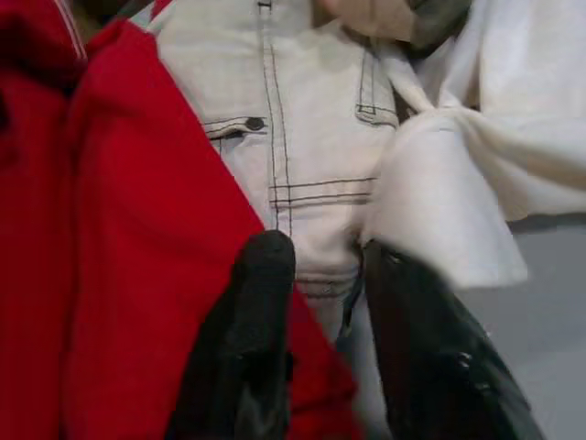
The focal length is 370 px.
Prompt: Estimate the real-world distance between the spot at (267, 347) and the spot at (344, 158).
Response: 8.5 cm

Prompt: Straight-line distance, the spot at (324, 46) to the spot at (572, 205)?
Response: 11.6 cm

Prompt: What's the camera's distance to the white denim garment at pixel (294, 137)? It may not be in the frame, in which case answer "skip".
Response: 14.0 cm

